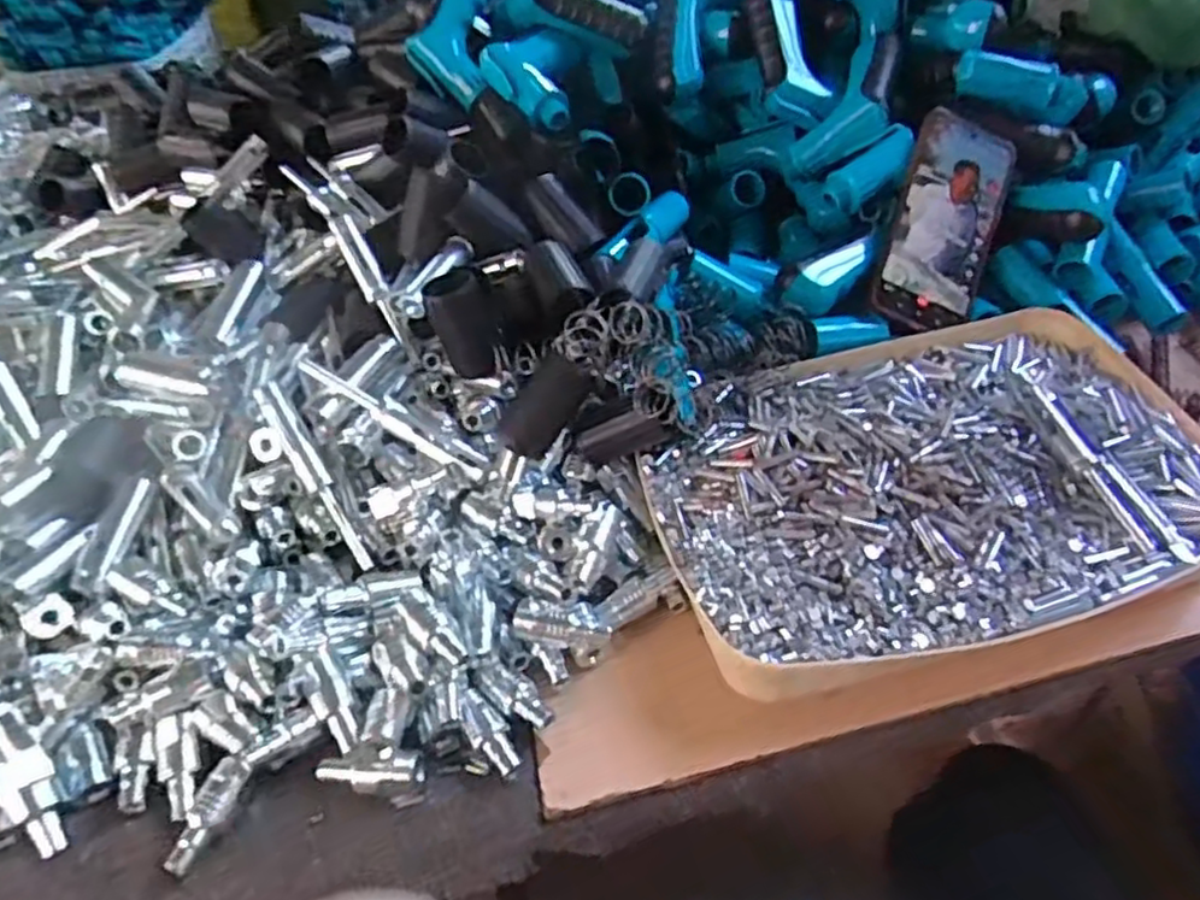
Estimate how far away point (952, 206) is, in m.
0.59
